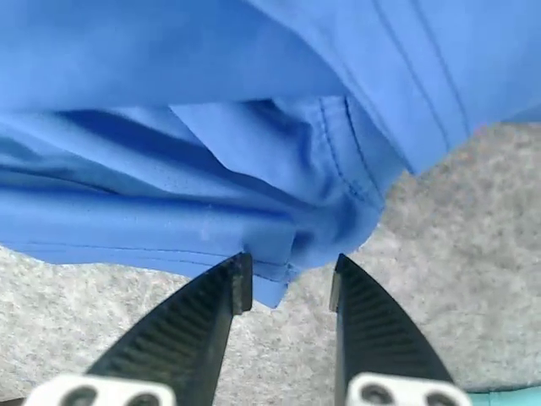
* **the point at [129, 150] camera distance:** 12.7 cm.
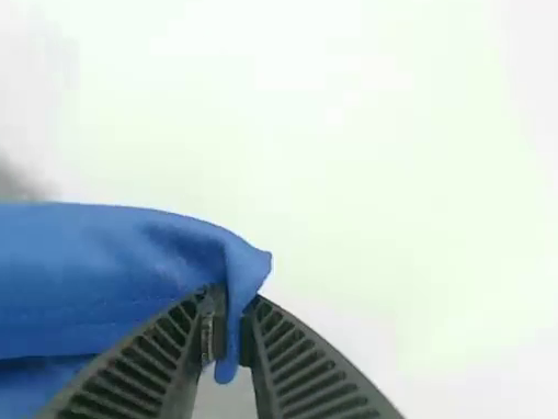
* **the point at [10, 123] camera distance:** 50.5 cm.
